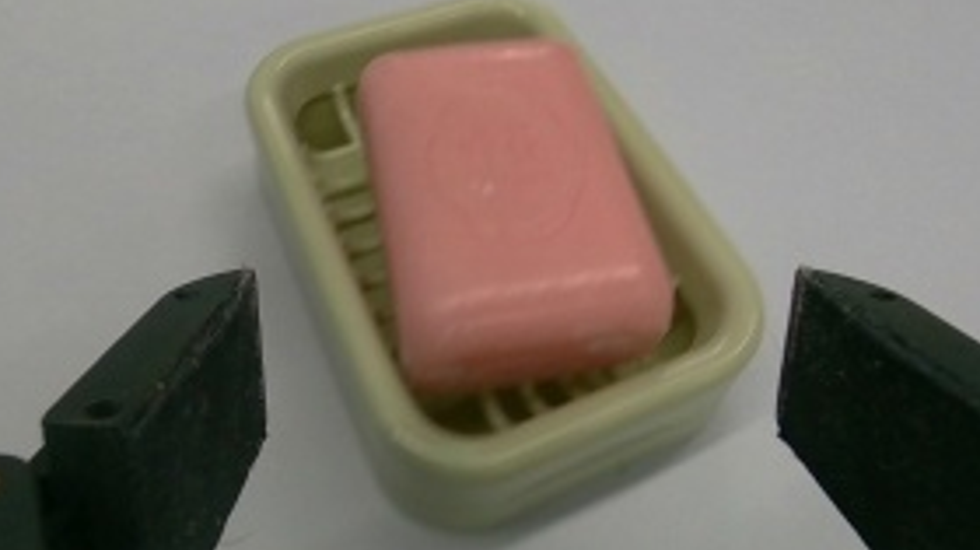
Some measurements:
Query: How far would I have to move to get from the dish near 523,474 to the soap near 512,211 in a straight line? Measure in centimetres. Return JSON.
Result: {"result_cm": 5.0}
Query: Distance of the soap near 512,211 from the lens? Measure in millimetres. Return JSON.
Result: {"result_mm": 150}
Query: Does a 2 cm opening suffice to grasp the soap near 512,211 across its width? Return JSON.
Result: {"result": false}
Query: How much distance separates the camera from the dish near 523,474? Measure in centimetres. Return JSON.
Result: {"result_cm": 14.2}
